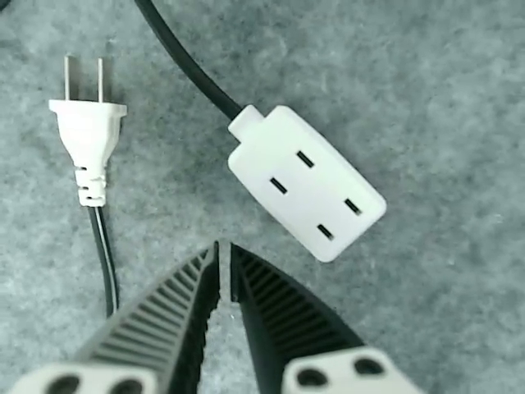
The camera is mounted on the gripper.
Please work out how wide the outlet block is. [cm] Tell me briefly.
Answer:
Something like 3.0 cm.
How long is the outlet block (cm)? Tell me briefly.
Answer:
Somewhere around 5.7 cm.
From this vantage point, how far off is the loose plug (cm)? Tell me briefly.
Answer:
Close to 13.0 cm.
